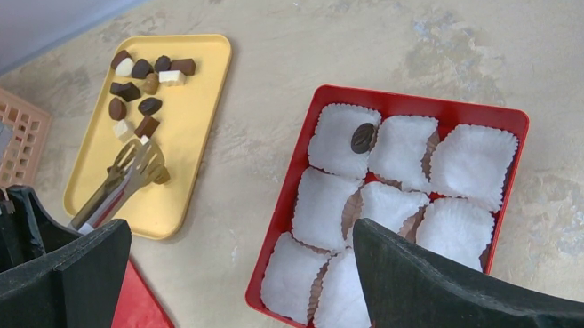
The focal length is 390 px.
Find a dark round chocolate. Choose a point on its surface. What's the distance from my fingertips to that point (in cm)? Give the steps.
Where the fingertips would meet: pixel (240, 226), depth ≈ 15.0 cm
Dark round chocolate: pixel (364, 137), depth ≈ 42.5 cm
Forward = object depth - fingertip depth = 42.5 - 15.0 = 27.5 cm
Right of the fingertips ≈ 13.3 cm
Down from the fingertips ≈ -7.0 cm
Total distance = √(forward² + right² + down²) = √(27.5² + 13.3² + (-7.0)²) = 31.3 cm
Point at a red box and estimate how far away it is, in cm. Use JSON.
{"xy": [420, 100], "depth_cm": 38.4}
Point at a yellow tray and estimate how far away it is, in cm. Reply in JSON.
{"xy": [189, 117], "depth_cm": 54.9}
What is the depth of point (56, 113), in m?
0.672
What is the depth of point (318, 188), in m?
0.431
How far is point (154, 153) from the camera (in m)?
0.493
